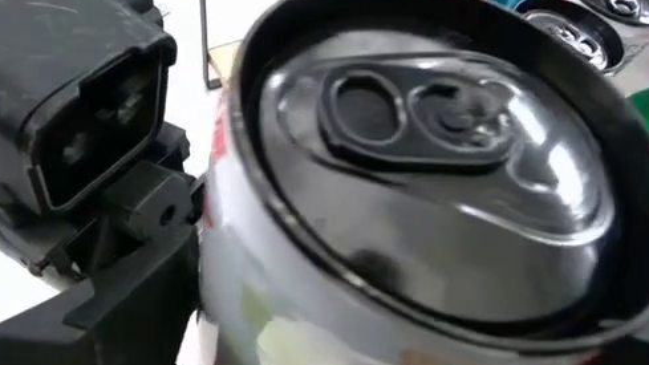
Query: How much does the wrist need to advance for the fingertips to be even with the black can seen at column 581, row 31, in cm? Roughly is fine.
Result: Approx. 13 cm.
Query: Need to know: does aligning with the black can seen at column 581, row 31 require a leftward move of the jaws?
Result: Nope.
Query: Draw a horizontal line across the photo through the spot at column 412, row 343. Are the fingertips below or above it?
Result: Above.
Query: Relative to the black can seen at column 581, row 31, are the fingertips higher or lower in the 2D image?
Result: Lower.
